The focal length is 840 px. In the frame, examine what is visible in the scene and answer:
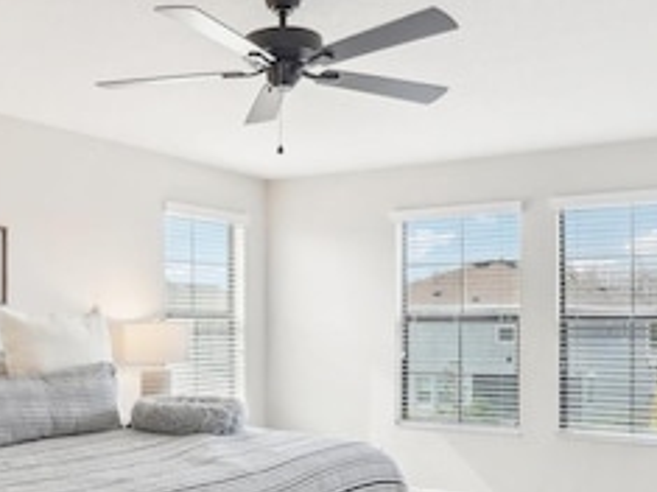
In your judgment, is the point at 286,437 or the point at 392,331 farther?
the point at 392,331

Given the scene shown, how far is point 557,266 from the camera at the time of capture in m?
5.64

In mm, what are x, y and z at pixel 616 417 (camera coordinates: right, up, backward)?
(1811, -1108, -5393)

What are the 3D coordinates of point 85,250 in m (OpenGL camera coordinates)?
(-1.50, -0.04, -5.13)

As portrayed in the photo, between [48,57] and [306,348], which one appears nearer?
[48,57]

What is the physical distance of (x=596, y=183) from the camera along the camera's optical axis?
18.3ft

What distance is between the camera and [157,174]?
5725mm

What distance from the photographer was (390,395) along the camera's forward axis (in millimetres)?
6172

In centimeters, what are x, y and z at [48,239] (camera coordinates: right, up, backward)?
(-165, 3, -491)

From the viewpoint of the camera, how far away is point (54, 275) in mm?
4926

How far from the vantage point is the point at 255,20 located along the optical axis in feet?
10.8

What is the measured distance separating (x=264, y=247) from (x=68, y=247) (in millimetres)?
2001

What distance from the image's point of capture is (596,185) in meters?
5.57

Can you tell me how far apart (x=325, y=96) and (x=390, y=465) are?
188cm

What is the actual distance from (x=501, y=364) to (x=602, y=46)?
2674 mm

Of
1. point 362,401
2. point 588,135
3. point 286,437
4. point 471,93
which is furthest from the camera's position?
point 362,401

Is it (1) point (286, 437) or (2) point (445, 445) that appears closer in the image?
(1) point (286, 437)

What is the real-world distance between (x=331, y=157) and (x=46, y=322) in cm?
247

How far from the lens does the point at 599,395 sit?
17.9 ft

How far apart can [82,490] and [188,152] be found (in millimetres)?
3444

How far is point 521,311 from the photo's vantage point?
5740 mm

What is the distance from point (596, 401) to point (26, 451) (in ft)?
12.1

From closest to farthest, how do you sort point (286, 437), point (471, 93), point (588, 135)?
point (286, 437) < point (471, 93) < point (588, 135)
